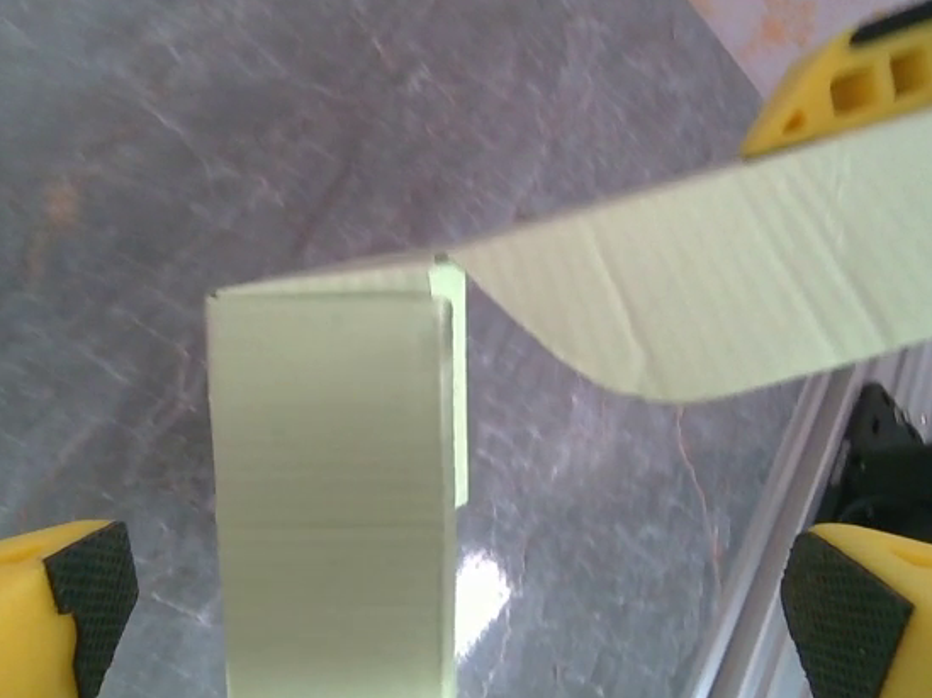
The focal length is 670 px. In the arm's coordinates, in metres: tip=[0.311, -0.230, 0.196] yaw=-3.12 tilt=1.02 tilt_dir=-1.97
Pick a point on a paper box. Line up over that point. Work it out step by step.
Paper box: at (730, 279)
Going straight down, the gripper lands at: (391, 563)
Offset right in the image ≈ 0.035 m
Offset up in the image ≈ 0.041 m
Image right, in the arm's axes = (cos(yaw), sin(yaw)) = (cos(-3.12), sin(-3.12)) = (-1.000, -0.022)
Image up, in the arm's axes = (-sin(yaw), cos(yaw)) = (0.022, -1.000)
Move = offset right × image right + offset up × image up = 0.035 × (-1.000, -0.022) + 0.041 × (0.022, -1.000) = (-0.034, -0.042) m
New position = tip + move = (0.311, -0.230) + (-0.034, -0.042) = (0.277, -0.272) m
Distance to move = √((-0.034)² + (-0.042)²) = 0.054 m
Lined up before the move (within 0.02 m)? 0.054 ≥ 0.02, so no
